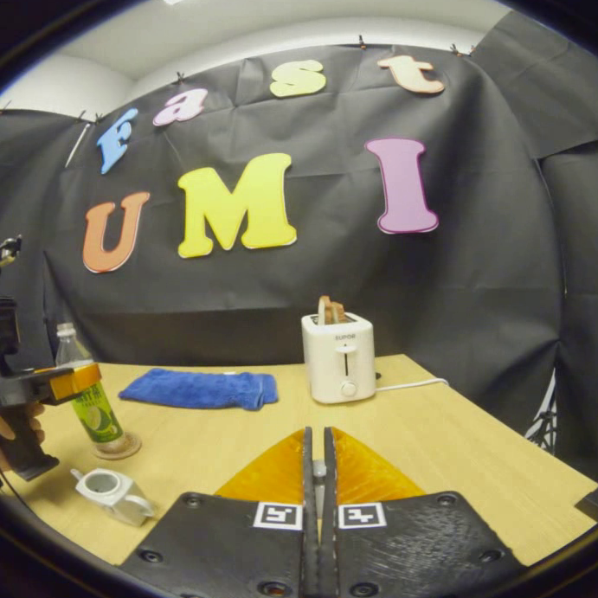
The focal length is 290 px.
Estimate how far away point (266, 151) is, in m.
0.682
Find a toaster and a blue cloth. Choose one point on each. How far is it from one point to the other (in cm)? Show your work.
Toaster: at (338, 359), depth ~ 50.2 cm
Blue cloth: at (197, 388), depth ~ 59.9 cm
Gap in the image plane ~ 32.3 cm
Depth gap = 59.9 - 50.2 = 9.7 cm
Straight-line distance = sqrt(gap in the image plane**2 + depth gap**2) = sqrt(32.3**2 + 9.7**2) = 33.7 cm
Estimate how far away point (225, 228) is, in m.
0.738
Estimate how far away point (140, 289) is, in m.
0.791
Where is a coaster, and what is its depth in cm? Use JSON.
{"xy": [118, 446], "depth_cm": 32.0}
